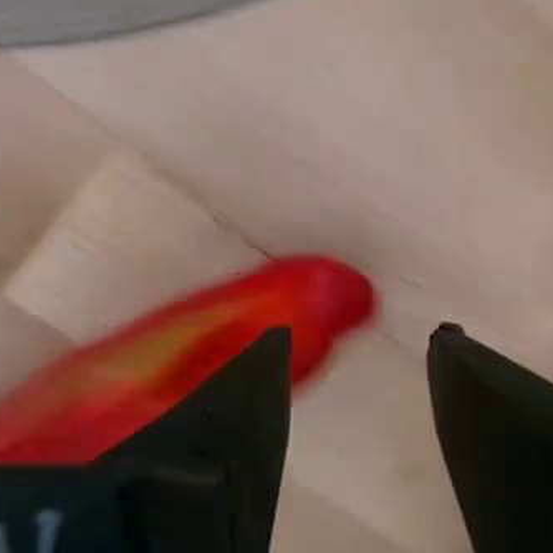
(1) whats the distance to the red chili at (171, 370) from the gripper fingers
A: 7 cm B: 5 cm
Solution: B: 5 cm
